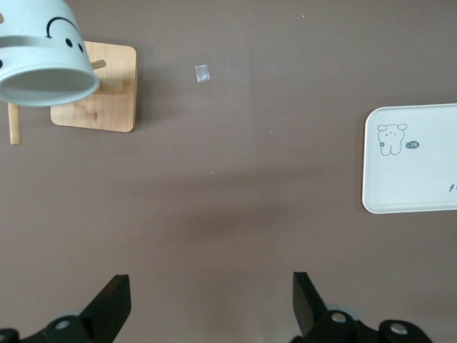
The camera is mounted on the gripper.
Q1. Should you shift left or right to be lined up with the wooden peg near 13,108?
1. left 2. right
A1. 1

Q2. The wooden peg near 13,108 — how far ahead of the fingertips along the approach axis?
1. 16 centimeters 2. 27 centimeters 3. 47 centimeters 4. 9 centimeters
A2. 1

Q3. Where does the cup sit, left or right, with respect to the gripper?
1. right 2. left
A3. 2

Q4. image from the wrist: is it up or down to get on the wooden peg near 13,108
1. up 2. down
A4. 1

